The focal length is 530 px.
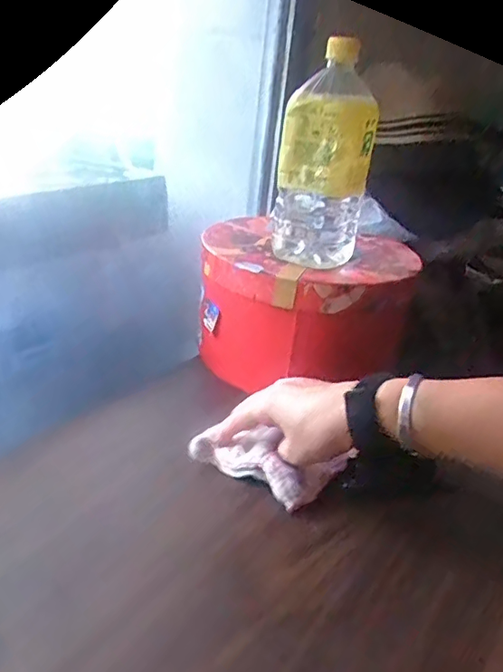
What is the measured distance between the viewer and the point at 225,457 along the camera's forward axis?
49.5 centimetres

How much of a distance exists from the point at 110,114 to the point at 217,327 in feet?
2.293

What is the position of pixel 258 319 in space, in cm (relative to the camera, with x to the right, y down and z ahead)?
(0.8, -1.9, 58.4)

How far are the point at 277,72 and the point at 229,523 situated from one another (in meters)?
0.630

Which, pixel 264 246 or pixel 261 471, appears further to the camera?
pixel 264 246

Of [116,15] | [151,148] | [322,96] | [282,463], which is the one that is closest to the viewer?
[282,463]

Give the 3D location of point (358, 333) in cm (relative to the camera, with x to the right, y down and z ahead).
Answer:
(12.5, -0.3, 61.7)

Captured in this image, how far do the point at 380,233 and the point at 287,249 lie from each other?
0.758 ft

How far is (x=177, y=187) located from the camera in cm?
102.8

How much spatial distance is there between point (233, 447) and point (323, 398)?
0.428 feet

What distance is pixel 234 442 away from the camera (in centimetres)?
52.3

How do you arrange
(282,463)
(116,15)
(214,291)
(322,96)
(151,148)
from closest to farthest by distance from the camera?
(282,463), (322,96), (214,291), (151,148), (116,15)

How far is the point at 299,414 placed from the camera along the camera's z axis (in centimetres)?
42.1

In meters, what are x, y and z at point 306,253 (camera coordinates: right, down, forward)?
(0.064, -0.096, 0.613)

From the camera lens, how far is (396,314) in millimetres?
614

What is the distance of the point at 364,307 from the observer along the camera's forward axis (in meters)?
0.586

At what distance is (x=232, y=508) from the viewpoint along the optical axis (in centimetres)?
46.7

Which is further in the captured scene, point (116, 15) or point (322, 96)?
point (116, 15)

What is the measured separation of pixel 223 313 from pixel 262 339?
0.195 ft

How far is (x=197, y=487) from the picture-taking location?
48.5 centimetres

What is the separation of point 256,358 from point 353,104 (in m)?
0.283

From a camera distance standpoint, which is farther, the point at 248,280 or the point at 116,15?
the point at 116,15

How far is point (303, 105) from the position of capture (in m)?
0.543
